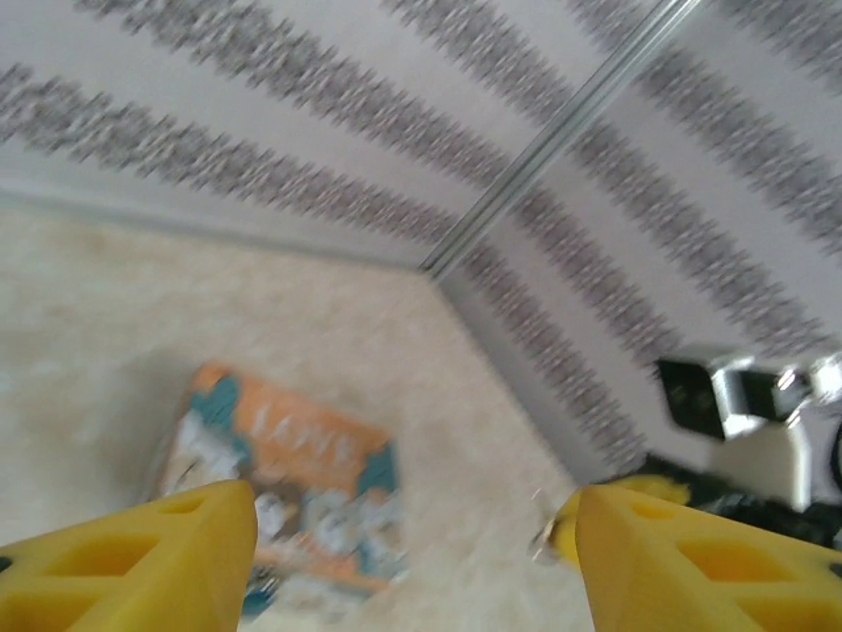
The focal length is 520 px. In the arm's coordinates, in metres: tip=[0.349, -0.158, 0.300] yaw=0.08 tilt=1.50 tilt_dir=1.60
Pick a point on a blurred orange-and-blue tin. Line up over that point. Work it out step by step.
Blurred orange-and-blue tin: at (283, 481)
Where the gripper would land: below the image
Offset right in the image ≈ 0.050 m
Offset up in the image ≈ 0.176 m
Image right, in the arm's axes = (cos(yaw), sin(yaw)) = (cos(0.08), sin(0.08)) = (0.997, 0.080)
Image up, in the arm's axes = (-sin(yaw), cos(yaw)) = (-0.080, 0.997)
Move = offset right × image right + offset up × image up = 0.050 × (0.997, 0.080) + 0.176 × (-0.080, 0.997) = (0.036, 0.179) m
Target = tip + move = (0.349, -0.158) + (0.036, 0.179) = (0.385, 0.021) m
Length of the move = √(0.036² + 0.179²) = 0.183 m
Lined up already (within 0.02 m)? 0.183 ≥ 0.02, so no
